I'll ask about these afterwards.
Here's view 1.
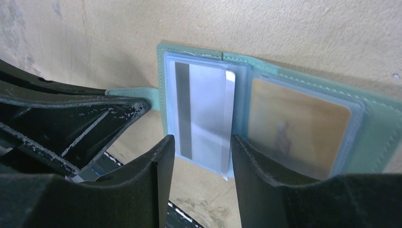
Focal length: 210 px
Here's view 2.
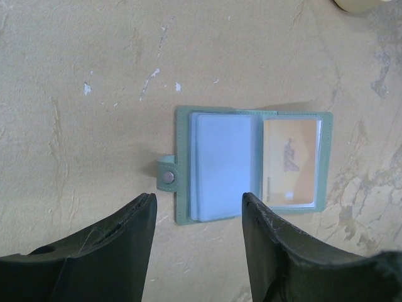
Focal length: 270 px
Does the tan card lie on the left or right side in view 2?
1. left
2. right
2. right
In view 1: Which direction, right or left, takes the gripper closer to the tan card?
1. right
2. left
1. right
